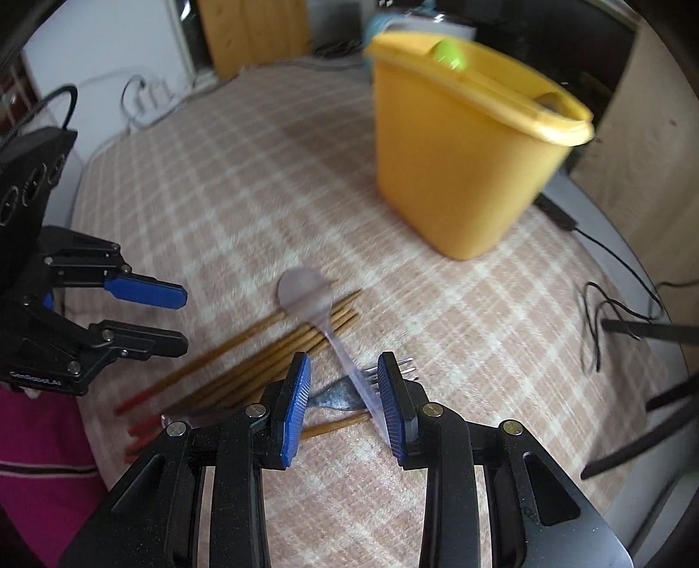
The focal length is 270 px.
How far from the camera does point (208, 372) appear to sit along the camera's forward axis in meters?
0.169

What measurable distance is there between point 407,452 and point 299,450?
0.352ft

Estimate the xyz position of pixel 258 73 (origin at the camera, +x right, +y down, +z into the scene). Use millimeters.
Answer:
(-183, -461, 409)

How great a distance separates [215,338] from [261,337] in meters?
0.037

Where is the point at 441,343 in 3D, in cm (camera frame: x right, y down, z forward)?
(6.6, 3.6, 17.6)

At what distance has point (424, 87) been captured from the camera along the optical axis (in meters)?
0.105

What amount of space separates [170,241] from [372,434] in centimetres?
24.3

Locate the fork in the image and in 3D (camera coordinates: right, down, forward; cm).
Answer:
(345,390), at (0.0, 6.4, 16.3)

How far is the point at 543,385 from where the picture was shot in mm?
156

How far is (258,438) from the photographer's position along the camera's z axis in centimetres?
7.0

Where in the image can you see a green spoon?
(450, 54)

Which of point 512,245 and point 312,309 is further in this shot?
point 512,245

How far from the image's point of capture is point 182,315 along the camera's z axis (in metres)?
0.187

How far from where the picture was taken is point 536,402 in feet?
0.497

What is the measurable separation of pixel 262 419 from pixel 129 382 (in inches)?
7.09

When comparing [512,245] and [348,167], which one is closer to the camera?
[512,245]

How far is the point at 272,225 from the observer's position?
0.221m

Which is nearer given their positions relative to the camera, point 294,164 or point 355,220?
point 355,220

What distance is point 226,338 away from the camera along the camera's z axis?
18.0 centimetres
